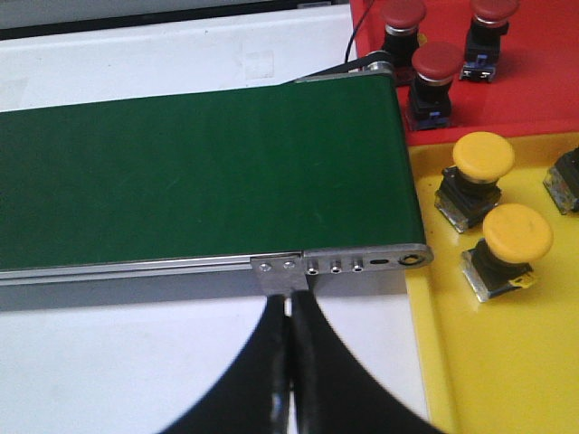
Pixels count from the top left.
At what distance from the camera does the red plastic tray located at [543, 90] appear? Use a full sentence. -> The red plastic tray located at [543, 90] appears at a camera distance of 40.9 centimetres.
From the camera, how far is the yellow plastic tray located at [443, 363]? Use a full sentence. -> The z-distance from the camera to the yellow plastic tray located at [443, 363] is 28.0 centimetres.
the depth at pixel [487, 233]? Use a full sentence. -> From where the picture was taken, pixel [487, 233] is about 26.7 centimetres away.
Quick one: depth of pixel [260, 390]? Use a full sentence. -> The camera sees pixel [260, 390] at a depth of 7.1 centimetres.
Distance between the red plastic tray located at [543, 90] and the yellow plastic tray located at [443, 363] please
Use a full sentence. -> The Euclidean distance from the red plastic tray located at [543, 90] to the yellow plastic tray located at [443, 363] measures 27.6 centimetres.
